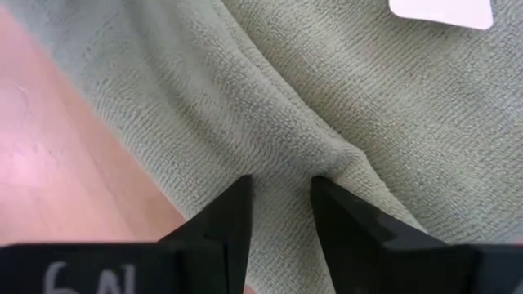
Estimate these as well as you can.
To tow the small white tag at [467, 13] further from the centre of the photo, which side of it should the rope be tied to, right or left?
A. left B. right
B. right

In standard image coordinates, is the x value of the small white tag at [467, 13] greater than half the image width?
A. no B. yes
B. yes

